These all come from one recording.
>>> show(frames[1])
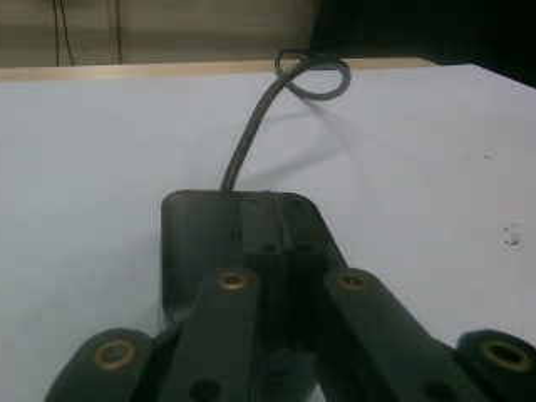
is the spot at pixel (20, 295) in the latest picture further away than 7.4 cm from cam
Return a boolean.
true

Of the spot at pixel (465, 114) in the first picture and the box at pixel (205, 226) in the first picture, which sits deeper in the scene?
the spot at pixel (465, 114) in the first picture

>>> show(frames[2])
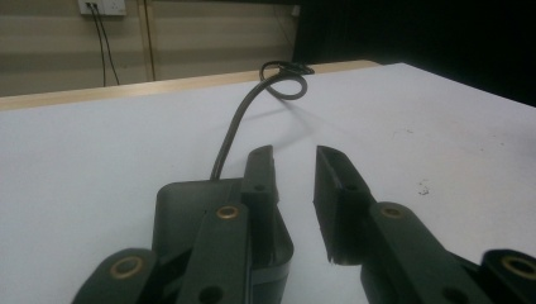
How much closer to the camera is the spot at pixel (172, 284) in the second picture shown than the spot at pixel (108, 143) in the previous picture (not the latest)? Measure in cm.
19.5 cm

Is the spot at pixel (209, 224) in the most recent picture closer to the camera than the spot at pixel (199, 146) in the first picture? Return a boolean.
true

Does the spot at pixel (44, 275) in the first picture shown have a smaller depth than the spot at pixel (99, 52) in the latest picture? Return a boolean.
true

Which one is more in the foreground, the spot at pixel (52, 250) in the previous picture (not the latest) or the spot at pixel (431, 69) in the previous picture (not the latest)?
the spot at pixel (52, 250) in the previous picture (not the latest)

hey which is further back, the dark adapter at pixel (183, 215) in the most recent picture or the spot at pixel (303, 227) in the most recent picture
the spot at pixel (303, 227) in the most recent picture

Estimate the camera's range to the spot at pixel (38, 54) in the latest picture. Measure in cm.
110.2 cm

